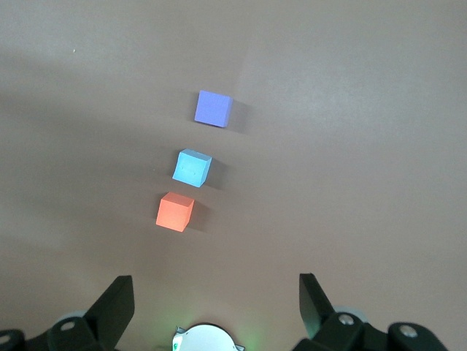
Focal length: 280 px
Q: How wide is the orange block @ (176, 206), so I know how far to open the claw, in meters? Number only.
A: 0.068
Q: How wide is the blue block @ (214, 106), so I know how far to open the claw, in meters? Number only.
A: 0.065
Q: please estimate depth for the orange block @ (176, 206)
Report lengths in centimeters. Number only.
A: 60.9
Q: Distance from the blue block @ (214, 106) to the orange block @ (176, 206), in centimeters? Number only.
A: 22.7
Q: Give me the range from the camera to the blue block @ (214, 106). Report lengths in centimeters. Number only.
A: 55.5
